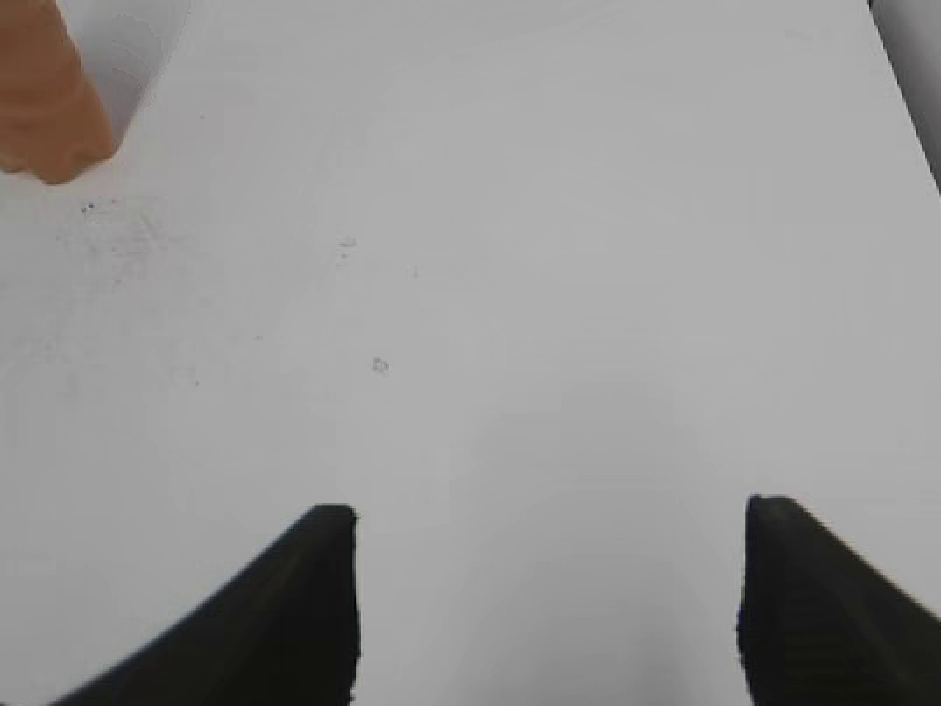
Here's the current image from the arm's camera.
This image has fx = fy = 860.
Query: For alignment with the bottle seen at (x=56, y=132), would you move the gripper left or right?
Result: Left!
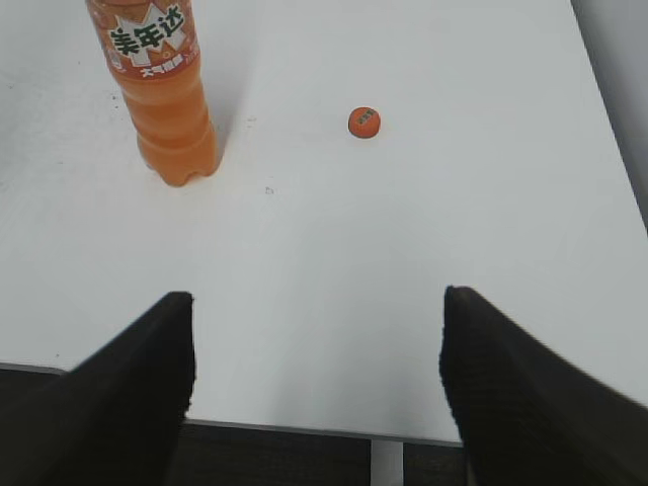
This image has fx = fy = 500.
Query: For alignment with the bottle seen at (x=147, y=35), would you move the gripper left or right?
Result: Left!
